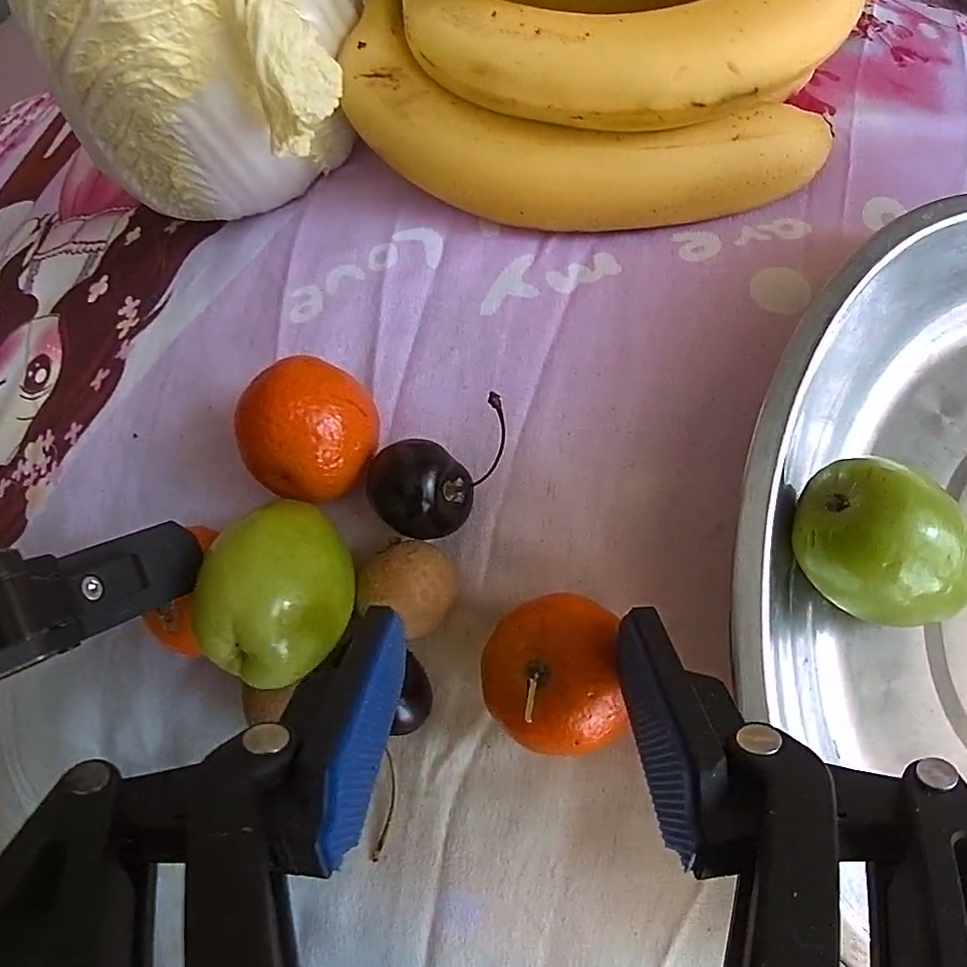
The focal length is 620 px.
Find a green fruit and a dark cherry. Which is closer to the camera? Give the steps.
Green fruit: at (881, 538), depth ≈ 10.8 cm
Dark cherry: at (423, 493), depth ≈ 14.6 cm
Comparison: 10.8 < 14.6
Closer: green fruit
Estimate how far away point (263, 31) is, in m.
0.113
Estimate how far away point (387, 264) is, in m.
0.189
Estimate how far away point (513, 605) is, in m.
0.152
